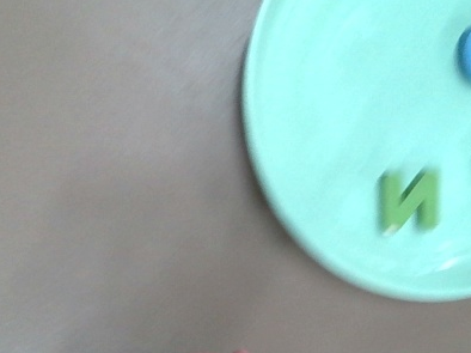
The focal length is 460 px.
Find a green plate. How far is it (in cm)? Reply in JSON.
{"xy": [360, 96], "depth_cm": 23.5}
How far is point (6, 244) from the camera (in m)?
0.237
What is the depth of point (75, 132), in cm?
23.0
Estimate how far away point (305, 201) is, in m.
0.229
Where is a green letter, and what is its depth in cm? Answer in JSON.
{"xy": [399, 205], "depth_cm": 24.1}
